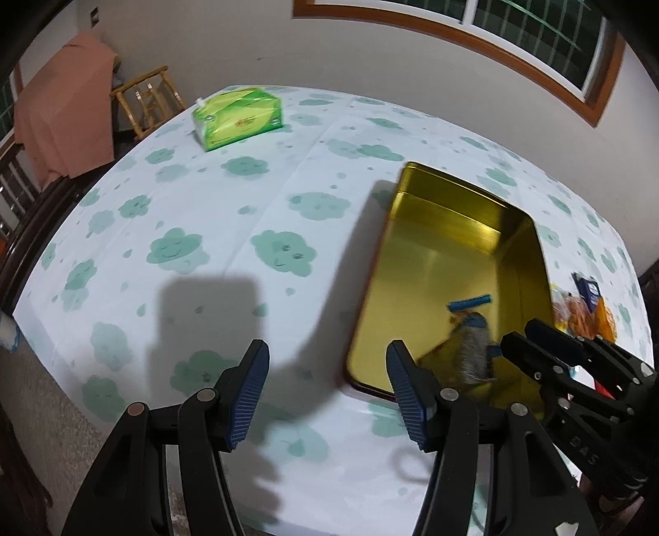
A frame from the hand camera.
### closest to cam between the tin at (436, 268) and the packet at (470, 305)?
packet

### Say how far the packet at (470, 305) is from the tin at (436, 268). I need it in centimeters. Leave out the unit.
5

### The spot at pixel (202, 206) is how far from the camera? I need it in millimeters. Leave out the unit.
259

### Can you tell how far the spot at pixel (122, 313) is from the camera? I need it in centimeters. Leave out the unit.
19

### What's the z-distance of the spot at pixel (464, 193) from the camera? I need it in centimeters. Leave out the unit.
25

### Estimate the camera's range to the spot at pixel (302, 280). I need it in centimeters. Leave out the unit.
22

